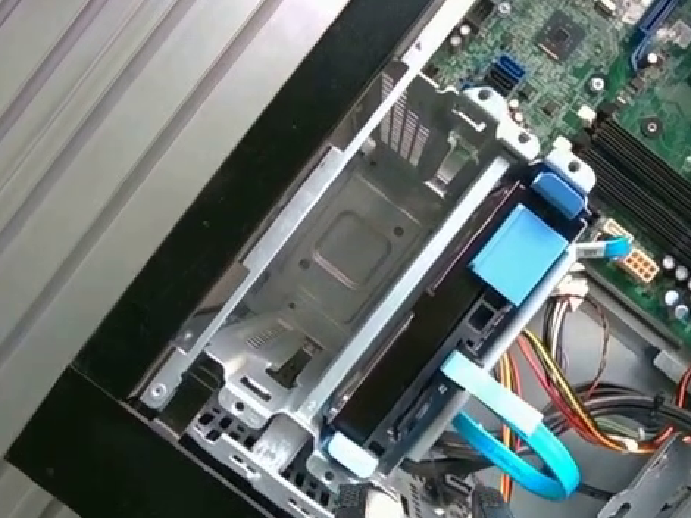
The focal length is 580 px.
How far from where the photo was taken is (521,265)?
7.05 inches

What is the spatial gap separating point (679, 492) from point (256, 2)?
0.350 m

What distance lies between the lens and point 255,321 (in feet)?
0.933

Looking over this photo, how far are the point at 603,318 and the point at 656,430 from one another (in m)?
0.067

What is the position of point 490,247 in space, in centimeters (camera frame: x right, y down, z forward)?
(4.5, -0.3, 17.8)

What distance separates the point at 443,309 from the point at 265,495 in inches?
3.09

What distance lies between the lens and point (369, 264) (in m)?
0.335

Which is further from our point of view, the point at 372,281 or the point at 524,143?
the point at 372,281

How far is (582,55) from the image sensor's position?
0.316 m

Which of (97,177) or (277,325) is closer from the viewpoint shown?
(277,325)

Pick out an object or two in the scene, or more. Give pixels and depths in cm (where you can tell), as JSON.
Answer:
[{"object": "light blue ribbon cable", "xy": [549, 456]}, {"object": "disk", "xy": [422, 346], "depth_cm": 18.5}]

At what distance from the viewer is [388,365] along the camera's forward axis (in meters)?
0.185

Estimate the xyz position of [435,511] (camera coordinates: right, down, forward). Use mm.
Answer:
(43, 121, 270)

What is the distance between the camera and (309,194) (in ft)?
0.570

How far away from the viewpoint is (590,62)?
0.316 metres

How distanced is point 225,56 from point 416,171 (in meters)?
0.132

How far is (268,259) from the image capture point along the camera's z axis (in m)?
0.174

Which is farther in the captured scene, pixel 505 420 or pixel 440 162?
pixel 440 162
